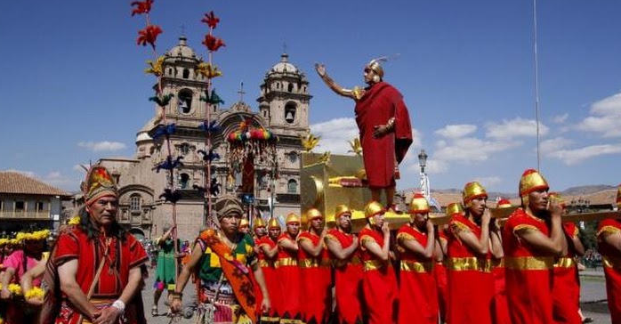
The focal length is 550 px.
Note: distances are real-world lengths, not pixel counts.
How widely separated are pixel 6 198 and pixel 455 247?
52.8 meters

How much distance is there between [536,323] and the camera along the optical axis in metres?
4.79

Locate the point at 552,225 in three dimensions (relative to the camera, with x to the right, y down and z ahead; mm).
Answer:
(2087, 550, 4822)

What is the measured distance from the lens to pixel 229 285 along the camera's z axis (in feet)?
17.7

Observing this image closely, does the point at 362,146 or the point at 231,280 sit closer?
the point at 231,280

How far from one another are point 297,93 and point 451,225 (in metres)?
55.2

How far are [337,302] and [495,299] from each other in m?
2.43

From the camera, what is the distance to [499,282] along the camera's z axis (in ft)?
21.9

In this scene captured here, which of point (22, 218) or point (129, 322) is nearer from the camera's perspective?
point (129, 322)

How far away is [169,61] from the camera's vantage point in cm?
5246

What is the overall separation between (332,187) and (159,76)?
326 cm

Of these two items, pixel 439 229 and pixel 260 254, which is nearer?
pixel 439 229

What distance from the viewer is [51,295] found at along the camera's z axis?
402 cm

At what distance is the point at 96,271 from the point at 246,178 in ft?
33.4

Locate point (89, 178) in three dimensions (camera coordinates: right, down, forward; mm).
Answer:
(-1741, 129, 4340)

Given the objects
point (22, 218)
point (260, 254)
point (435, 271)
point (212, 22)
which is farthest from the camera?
point (22, 218)

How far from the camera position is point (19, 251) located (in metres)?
6.70

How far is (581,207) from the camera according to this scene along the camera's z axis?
45.9ft

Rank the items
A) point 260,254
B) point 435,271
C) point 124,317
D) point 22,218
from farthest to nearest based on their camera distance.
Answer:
point 22,218 > point 260,254 > point 435,271 > point 124,317

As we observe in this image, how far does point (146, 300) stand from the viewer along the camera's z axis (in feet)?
55.7

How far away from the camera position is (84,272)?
13.2ft

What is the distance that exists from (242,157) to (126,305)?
32.4 feet

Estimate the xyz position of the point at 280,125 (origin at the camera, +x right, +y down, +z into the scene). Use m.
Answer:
(-3.19, -3.95, 59.30)
